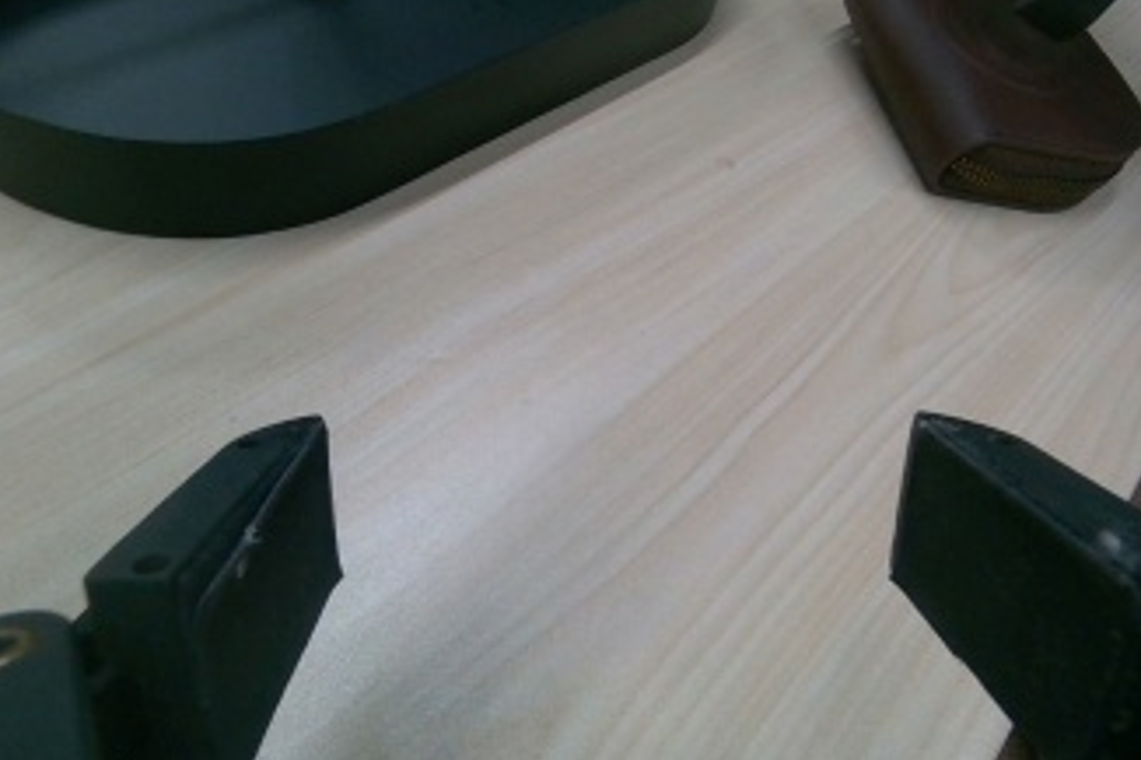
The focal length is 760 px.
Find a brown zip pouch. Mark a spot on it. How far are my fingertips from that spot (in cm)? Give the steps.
Where the fingertips would meet: pixel (607, 460), depth ≈ 11.4 cm
Brown zip pouch: pixel (1009, 103), depth ≈ 24.7 cm
Forward = object depth - fingertip depth = 24.7 - 11.4 = 13.3 cm
Right of the fingertips ≈ 14.4 cm
Down from the fingertips ≈ -10.8 cm
Straight-line distance = √(forward² + right² + down²) = √(13.3² + 14.4² + (-10.8)²) = 22.4 cm
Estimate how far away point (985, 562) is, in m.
0.080
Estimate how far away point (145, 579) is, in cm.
6.3
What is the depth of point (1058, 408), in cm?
21.4
